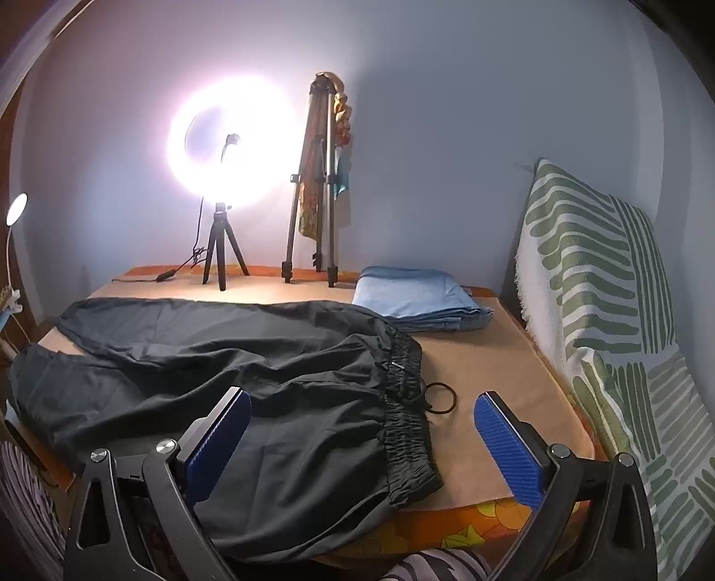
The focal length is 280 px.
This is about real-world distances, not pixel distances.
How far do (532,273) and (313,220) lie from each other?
1.757 ft

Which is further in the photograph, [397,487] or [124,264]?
[124,264]

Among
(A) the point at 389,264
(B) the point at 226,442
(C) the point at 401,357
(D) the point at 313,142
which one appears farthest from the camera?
(A) the point at 389,264

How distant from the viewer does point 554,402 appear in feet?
1.050

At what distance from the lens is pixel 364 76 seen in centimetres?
47.8

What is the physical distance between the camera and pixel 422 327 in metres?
0.465

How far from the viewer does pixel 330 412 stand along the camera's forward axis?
0.969 feet

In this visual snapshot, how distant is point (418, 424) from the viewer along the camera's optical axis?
279 millimetres

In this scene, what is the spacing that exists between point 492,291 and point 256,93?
783 mm

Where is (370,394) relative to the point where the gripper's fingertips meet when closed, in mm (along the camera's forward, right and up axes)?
(177, 15, -64)

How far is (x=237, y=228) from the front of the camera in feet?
2.168

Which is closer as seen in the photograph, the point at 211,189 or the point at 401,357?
the point at 401,357

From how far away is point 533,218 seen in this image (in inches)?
21.99

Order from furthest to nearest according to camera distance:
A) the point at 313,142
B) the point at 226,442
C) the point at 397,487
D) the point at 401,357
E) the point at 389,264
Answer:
the point at 389,264, the point at 313,142, the point at 401,357, the point at 397,487, the point at 226,442

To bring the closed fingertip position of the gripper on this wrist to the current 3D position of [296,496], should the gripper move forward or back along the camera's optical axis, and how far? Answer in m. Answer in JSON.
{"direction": "forward", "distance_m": 0.077}

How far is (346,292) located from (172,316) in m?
0.379

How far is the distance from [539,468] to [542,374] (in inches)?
16.67

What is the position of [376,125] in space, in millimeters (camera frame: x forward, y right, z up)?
(549, 48, 434)

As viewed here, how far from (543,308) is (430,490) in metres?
0.485

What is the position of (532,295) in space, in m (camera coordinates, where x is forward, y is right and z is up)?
(0.538, 0.403, 0.028)

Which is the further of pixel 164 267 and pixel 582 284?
pixel 164 267

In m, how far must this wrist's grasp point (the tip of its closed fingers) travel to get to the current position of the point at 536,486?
0.092

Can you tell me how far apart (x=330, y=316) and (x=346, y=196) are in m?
0.339

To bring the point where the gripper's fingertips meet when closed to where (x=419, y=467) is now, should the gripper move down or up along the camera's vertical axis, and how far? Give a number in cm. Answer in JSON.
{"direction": "down", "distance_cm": 10.9}

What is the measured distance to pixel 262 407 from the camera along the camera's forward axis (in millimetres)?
299

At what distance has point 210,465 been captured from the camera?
0.070 metres

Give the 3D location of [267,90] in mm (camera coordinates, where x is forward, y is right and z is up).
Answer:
(450, -201, 489)
